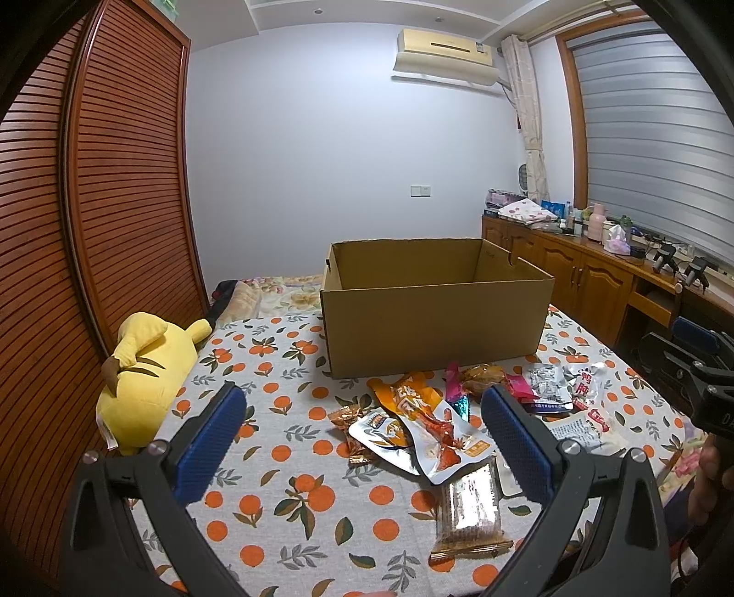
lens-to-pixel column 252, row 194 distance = 1.91 m
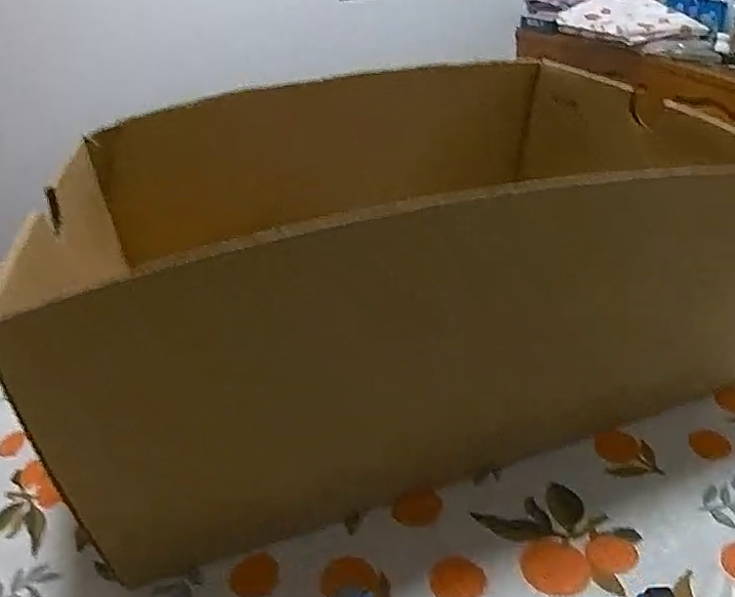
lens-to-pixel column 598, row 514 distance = 0.22 m
